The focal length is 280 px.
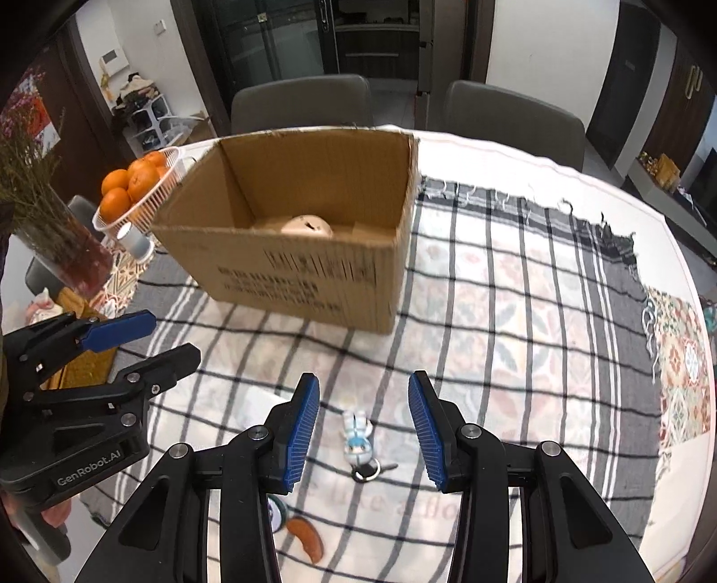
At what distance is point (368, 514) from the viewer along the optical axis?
21.0 centimetres

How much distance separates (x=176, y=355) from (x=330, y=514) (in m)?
0.21

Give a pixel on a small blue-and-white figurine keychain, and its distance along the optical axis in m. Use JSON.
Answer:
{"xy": [357, 442], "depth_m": 0.222}

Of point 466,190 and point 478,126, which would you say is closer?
point 466,190

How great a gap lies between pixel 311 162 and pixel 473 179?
279 millimetres

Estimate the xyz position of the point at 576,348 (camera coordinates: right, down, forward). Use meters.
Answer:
(0.262, 0.048, 0.263)

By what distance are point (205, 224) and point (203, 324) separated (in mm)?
126

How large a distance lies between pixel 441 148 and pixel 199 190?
42.7 cm

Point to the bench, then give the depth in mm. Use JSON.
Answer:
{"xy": [560, 278], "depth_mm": 308}

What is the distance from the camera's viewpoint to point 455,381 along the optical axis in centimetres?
26.3

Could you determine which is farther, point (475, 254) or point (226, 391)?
point (475, 254)

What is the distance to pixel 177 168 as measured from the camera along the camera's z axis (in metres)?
0.41

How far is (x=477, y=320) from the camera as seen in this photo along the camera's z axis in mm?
291

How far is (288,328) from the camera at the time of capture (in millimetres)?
302

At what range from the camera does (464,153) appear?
1.447 feet

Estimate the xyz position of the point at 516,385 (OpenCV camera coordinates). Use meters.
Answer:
(0.164, 0.081, 0.254)

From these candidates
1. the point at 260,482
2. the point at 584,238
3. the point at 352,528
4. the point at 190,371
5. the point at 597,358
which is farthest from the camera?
the point at 584,238

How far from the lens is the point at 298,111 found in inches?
20.06

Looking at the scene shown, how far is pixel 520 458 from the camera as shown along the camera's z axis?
0.06 meters
